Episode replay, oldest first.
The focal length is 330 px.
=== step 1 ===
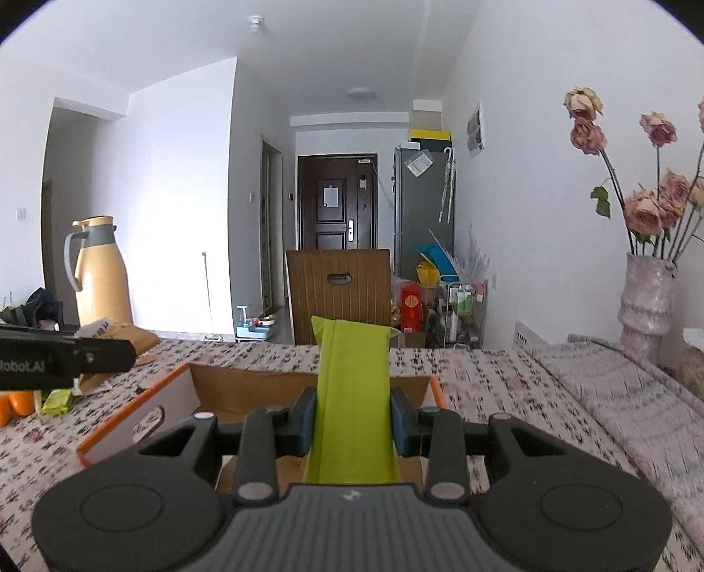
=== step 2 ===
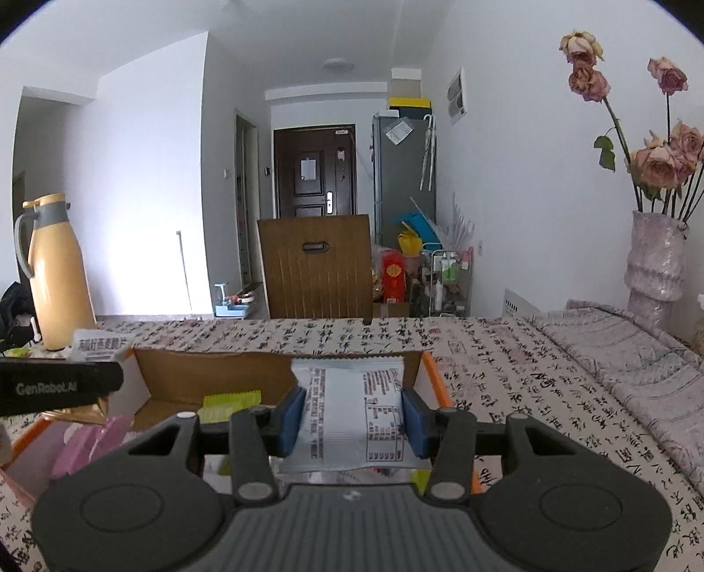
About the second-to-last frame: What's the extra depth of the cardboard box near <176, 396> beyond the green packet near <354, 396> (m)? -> I'd say 0.24 metres.
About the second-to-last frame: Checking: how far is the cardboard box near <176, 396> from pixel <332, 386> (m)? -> Estimated: 0.33 metres.
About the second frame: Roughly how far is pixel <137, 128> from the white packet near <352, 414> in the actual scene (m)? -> About 3.25 metres, straight-line.
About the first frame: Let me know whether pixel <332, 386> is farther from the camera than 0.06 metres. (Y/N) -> Y.
